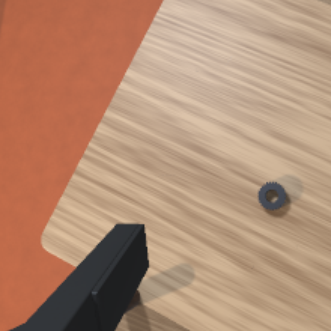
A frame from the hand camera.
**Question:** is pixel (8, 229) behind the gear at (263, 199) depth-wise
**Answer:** yes

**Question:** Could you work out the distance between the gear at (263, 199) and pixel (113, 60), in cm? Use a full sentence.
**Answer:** In the real scene, the gear at (263, 199) and pixel (113, 60) are separated by 113.7 cm, point to point.

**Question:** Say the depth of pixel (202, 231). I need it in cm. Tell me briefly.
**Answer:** In camera coordinates, pixel (202, 231) has a depth of 39.3 cm.

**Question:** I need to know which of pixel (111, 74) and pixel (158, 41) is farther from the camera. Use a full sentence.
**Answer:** Comparing how far pixel (111, 74) and pixel (158, 41) are from the camera, the farther is pixel (111, 74).

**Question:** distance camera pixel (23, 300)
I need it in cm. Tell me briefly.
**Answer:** The distance between the lens and pixel (23, 300) is 138.4 cm.

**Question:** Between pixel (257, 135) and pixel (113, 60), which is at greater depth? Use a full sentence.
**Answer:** Checking pixel (257, 135) against pixel (113, 60), the farther from the camera turns out to be pixel (113, 60).

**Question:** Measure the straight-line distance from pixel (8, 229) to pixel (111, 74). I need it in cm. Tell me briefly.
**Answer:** Between pixel (8, 229) and pixel (111, 74), the distance is 66.6 cm.

